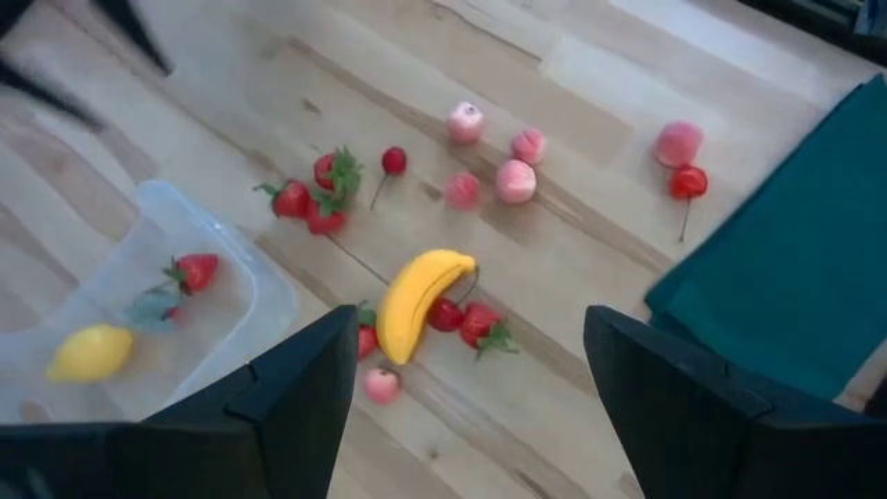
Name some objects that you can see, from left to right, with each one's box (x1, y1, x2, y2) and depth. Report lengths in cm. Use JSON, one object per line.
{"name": "clear plastic container", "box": [0, 182, 298, 423], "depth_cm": 38.2}
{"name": "yellow lemon", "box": [46, 324, 134, 383], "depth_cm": 35.8}
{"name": "red strawberry", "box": [164, 254, 219, 295], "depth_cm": 37.8}
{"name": "red strawberry", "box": [254, 180, 310, 219], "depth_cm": 36.9}
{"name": "red strawberry", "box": [306, 200, 346, 234], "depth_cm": 36.4}
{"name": "red strawberry", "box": [313, 154, 334, 190], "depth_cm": 36.9}
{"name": "pink peach", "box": [363, 369, 402, 405], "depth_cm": 33.1}
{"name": "red cherry", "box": [370, 147, 407, 209], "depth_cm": 36.7}
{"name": "yellow banana", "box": [377, 250, 477, 365], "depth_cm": 32.8}
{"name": "red strawberry", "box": [427, 298, 464, 333], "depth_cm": 33.4}
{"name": "pink peach", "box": [444, 172, 480, 211], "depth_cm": 35.3}
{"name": "pink peach", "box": [446, 101, 484, 144], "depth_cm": 36.0}
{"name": "red strawberry", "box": [460, 302, 518, 359], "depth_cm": 32.1}
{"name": "pink peach", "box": [496, 159, 536, 204], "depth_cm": 33.9}
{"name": "pink peach", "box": [511, 129, 546, 166], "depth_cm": 35.0}
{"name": "teal cloth", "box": [646, 76, 887, 399], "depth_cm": 31.0}
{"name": "pink peach", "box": [654, 121, 703, 168], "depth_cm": 32.9}
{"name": "red cherry", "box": [669, 165, 708, 243], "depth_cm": 32.8}

